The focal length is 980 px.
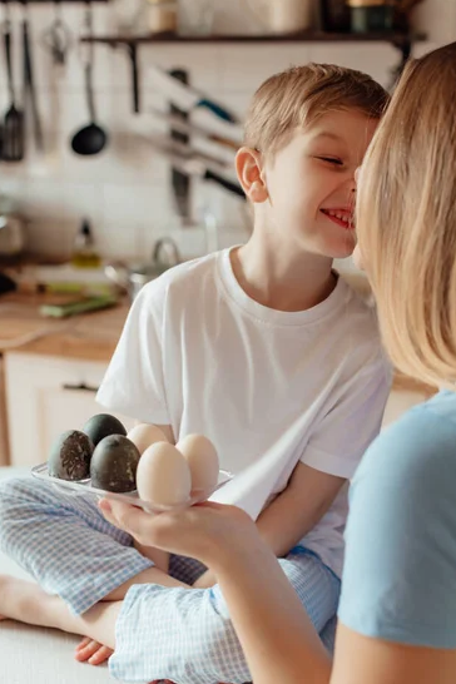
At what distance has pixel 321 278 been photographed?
1.52 metres

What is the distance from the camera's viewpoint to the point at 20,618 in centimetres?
140

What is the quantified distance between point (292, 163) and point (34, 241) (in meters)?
1.74

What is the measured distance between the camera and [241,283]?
1.56 meters

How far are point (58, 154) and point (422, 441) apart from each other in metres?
2.32

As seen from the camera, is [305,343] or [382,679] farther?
[305,343]

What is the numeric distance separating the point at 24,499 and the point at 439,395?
86 cm

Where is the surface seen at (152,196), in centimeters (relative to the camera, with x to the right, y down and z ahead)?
(-22, -42, 283)

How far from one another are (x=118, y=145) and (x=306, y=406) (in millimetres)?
1546

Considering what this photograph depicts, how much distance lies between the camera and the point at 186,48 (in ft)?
8.85

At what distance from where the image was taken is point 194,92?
2.70m

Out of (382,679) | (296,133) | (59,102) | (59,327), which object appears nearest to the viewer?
(382,679)

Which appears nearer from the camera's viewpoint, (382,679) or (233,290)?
(382,679)

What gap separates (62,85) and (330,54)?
794 millimetres

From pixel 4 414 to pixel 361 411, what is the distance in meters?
1.26

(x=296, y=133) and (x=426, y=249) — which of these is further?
(x=296, y=133)

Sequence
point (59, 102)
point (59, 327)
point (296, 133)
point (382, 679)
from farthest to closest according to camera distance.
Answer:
1. point (59, 102)
2. point (59, 327)
3. point (296, 133)
4. point (382, 679)

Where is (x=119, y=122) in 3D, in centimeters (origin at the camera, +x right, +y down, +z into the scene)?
(-31, -63, 280)

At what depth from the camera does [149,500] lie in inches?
41.4

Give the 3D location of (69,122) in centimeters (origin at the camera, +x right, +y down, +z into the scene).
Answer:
(-46, -64, 287)

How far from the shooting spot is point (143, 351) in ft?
5.07

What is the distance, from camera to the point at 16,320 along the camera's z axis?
8.04 feet

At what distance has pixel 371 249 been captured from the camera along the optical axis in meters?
0.89
